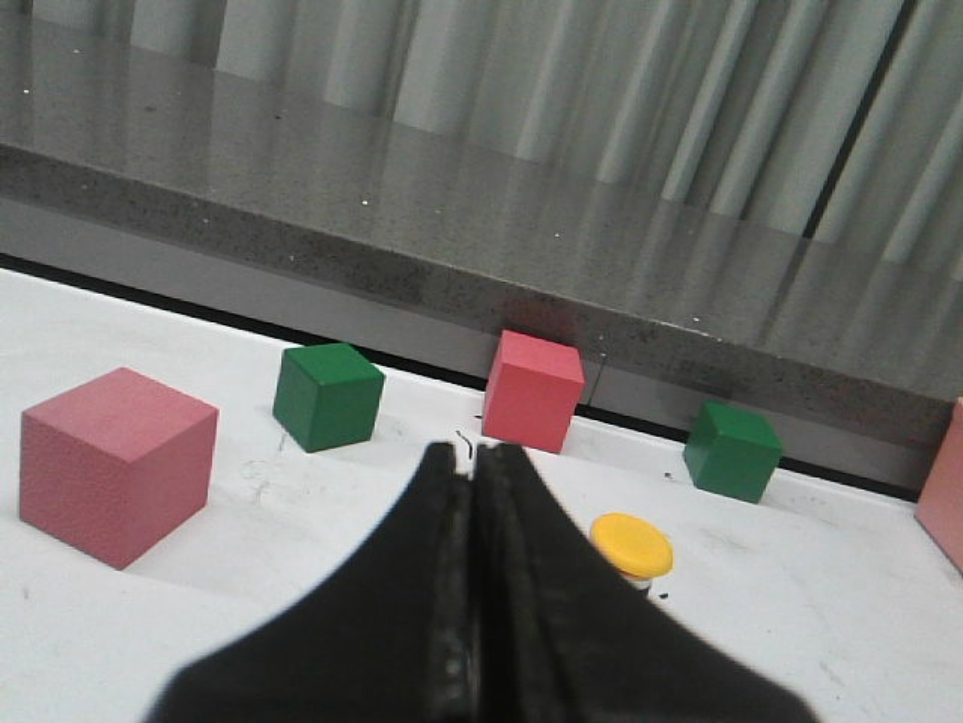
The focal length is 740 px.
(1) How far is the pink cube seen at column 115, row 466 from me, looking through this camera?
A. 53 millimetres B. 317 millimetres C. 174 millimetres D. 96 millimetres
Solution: B
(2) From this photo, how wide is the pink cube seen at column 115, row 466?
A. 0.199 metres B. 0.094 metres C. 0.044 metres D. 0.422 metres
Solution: B
